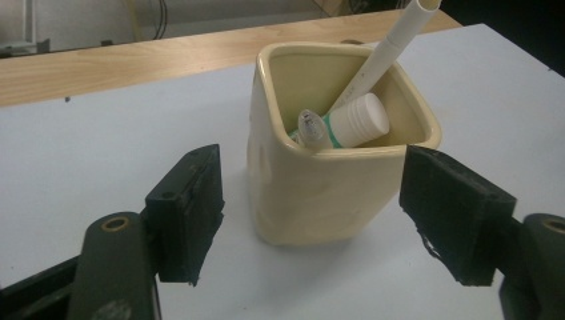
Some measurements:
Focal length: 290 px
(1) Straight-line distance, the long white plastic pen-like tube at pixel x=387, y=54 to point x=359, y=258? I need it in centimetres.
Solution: distance from the long white plastic pen-like tube at pixel x=387, y=54 to point x=359, y=258 is roughly 13.8 centimeters
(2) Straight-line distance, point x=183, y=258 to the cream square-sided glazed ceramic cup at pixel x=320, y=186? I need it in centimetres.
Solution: distance from point x=183, y=258 to the cream square-sided glazed ceramic cup at pixel x=320, y=186 is roughly 7.4 centimeters
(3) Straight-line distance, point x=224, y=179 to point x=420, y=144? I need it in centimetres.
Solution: distance from point x=224, y=179 to point x=420, y=144 is roughly 15.0 centimeters
